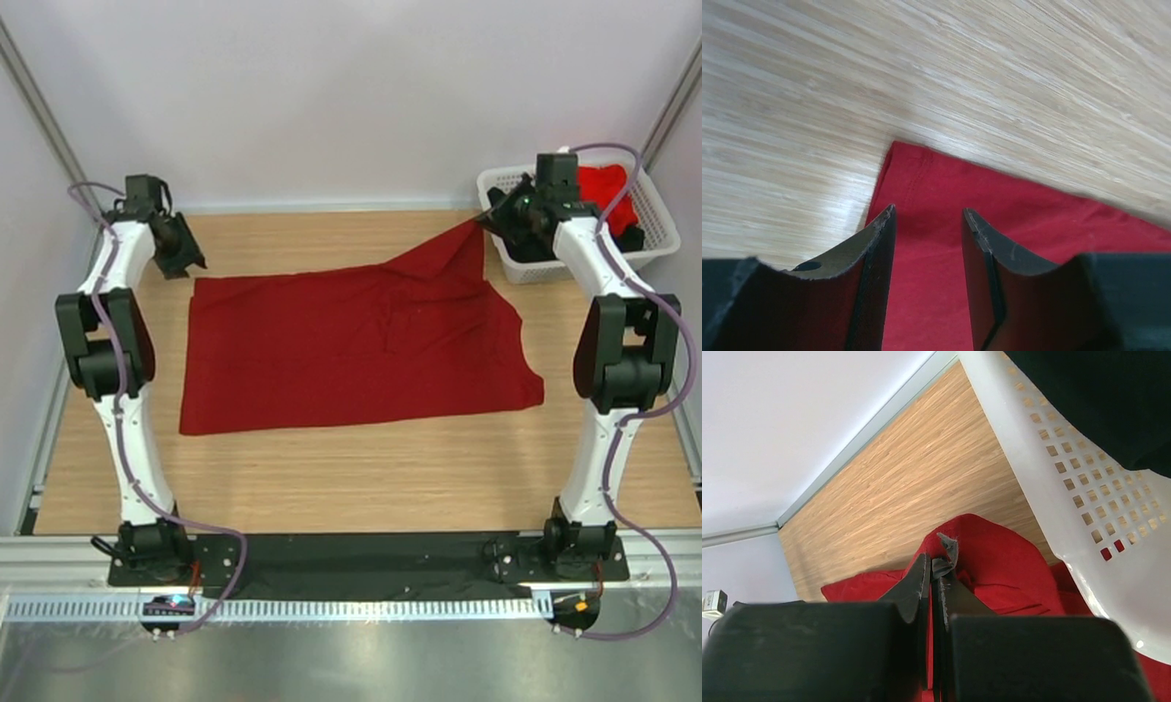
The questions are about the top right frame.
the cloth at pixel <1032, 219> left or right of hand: right
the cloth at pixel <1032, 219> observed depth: 9.4 inches
